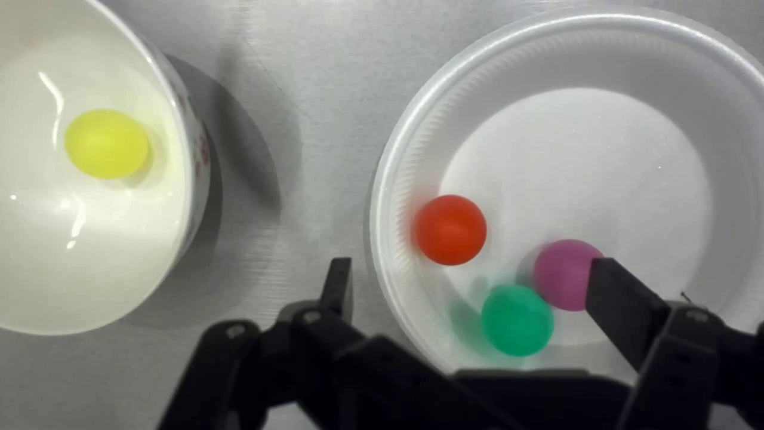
The true width of the green ball @ <517, 321> is 3.8 cm.
From the purple ball @ <564, 275> to the plate @ <578, 137> it is 8.0 cm.
